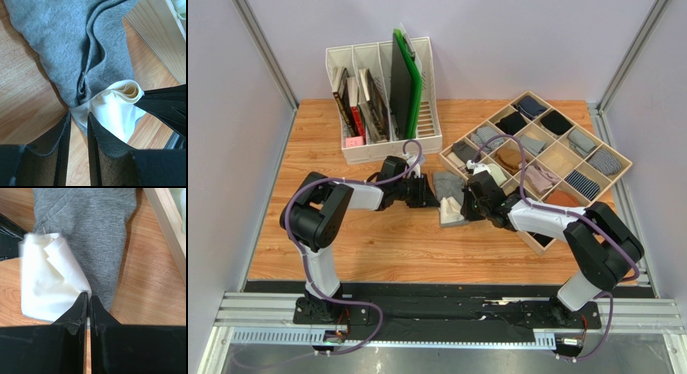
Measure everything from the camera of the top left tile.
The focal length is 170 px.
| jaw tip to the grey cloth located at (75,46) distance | 5.9 cm |
